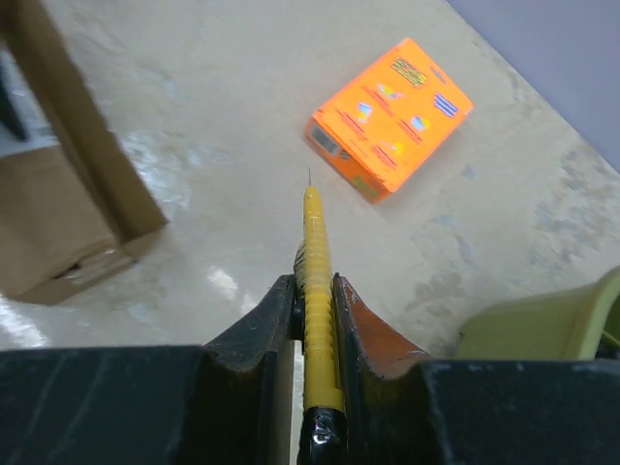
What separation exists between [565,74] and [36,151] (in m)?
0.551

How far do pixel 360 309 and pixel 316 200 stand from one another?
72 mm

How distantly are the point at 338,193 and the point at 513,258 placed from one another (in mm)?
215

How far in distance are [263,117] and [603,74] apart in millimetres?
394

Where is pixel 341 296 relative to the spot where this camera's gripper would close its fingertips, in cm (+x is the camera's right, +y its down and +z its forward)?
(0.9, 0.0, -3.1)

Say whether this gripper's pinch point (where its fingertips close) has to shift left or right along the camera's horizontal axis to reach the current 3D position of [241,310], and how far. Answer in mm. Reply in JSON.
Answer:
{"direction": "left", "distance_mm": 65}

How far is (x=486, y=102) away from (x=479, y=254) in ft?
0.646

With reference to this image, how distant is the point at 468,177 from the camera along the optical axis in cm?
43.4

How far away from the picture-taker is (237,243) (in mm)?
346

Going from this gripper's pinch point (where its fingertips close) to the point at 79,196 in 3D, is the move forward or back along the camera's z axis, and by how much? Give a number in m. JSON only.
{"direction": "forward", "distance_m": 0.100}

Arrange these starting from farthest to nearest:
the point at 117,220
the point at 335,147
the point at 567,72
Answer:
the point at 567,72
the point at 335,147
the point at 117,220

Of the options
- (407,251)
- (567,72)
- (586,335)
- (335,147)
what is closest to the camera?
(586,335)

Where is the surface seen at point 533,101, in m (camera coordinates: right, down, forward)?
(0.281, -0.179, 0.492)

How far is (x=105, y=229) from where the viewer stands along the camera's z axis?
251 mm

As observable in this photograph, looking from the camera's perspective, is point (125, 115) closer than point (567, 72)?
Yes

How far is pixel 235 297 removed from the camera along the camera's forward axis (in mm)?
335

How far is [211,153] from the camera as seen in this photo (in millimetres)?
358

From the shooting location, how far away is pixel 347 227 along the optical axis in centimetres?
37.9

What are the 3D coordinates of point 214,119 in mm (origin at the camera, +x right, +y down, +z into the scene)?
(-99, -114, 366)

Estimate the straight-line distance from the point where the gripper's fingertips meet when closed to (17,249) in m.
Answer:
0.198

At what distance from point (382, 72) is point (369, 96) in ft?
0.114

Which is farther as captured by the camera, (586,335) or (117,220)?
(117,220)

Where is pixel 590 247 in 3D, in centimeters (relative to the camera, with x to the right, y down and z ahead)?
(33.4, 1.1, 46.2)

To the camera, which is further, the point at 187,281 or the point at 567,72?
the point at 567,72

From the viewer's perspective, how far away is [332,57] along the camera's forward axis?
42.1 centimetres

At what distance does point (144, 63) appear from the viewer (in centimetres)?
36.0

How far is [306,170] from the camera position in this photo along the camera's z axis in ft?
1.249
